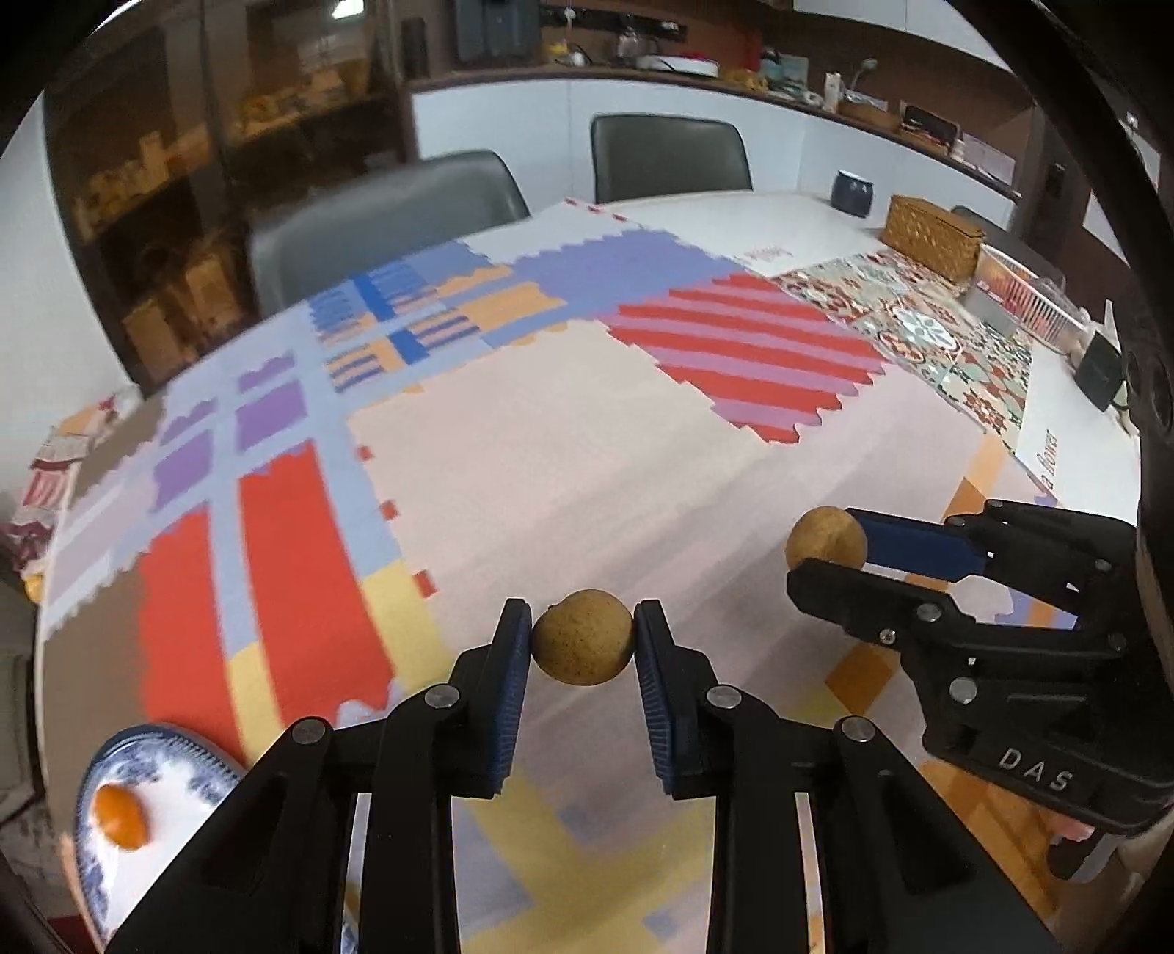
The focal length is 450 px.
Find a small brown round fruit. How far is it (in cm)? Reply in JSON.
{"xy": [580, 643], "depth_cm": 11.2}
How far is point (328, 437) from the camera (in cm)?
25.0
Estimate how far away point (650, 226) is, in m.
0.467
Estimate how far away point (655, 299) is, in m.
0.343
